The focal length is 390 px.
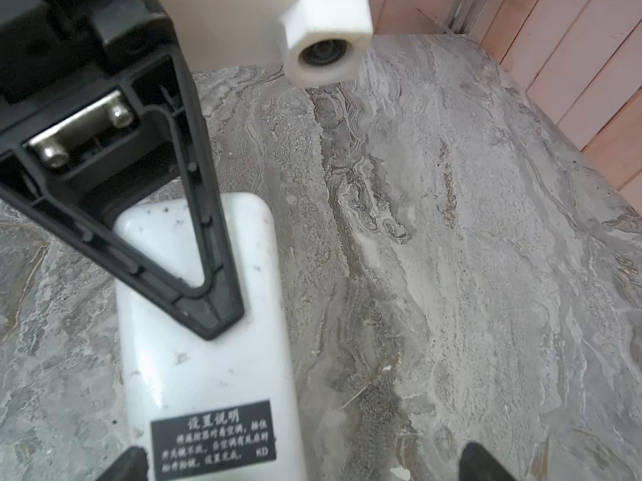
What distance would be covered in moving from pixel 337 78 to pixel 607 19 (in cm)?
49.0

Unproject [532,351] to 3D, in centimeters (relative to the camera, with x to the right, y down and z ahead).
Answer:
(16.6, 8.3, 31.2)

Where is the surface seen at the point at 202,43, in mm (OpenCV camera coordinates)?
(-45, -70, 145)

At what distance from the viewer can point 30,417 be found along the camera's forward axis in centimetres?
21.5

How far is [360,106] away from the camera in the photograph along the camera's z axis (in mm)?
456

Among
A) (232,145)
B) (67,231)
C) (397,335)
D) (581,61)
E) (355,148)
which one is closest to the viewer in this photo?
(67,231)

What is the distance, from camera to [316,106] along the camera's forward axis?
1.441ft

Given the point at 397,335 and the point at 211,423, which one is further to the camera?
the point at 397,335

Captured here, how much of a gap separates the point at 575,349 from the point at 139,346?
336mm

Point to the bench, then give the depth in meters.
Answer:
(523,267), 0.363 meters

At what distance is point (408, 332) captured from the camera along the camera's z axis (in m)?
0.298

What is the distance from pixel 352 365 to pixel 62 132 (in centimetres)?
22.3

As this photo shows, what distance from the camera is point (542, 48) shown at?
55.5 cm

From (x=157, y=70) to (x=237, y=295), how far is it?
68 mm

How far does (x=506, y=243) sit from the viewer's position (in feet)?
1.235

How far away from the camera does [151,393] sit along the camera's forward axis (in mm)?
116

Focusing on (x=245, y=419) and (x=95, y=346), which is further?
(x=95, y=346)

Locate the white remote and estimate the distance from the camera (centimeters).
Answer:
(207, 374), 11.9 centimeters

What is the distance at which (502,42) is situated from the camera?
610 mm
